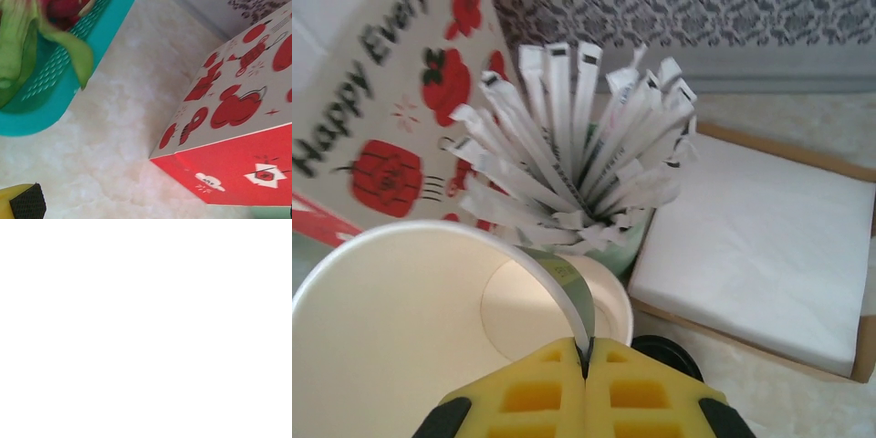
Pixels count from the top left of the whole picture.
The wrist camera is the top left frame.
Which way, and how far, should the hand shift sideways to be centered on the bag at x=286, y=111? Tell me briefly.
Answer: 8.0 centimeters right, more or less.
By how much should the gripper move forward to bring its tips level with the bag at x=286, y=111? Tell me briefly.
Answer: 8.4 centimeters in the pointing direction.
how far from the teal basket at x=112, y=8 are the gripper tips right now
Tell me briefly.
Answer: It's 17.5 centimeters.
